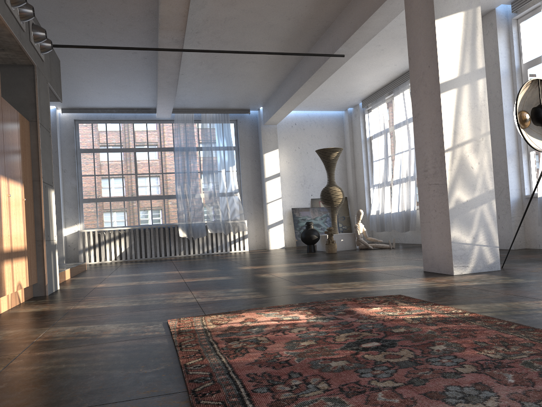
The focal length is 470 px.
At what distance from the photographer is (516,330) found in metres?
2.43

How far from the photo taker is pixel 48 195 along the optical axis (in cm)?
585

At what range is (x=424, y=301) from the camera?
3472mm

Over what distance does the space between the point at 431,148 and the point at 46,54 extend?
5.07 meters

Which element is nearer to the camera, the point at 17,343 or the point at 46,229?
the point at 17,343

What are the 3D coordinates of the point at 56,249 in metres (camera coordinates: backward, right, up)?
(-6.10, -3.05, -0.47)

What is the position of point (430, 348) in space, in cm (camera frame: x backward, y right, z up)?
(-218, 65, -63)

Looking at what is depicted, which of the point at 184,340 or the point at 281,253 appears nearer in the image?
the point at 184,340

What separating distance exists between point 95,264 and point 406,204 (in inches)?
298

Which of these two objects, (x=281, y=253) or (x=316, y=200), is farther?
(x=316, y=200)

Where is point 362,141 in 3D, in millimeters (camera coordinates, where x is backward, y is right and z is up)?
(-13400, 2053, 2056)

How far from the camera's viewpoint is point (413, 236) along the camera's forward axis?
11.2 meters

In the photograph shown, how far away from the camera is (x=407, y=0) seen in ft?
17.9

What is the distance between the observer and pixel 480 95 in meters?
5.07

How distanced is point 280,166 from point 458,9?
894 centimetres

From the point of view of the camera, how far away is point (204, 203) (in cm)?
1299

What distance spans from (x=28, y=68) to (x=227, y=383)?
5191 mm

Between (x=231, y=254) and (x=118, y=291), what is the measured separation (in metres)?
6.42

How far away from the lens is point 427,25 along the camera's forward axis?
5085 mm

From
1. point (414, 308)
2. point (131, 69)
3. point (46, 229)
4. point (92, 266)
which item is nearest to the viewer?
point (414, 308)

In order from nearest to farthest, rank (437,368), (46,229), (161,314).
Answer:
(437,368), (161,314), (46,229)

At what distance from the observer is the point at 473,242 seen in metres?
4.97

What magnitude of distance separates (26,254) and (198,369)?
3.83 metres
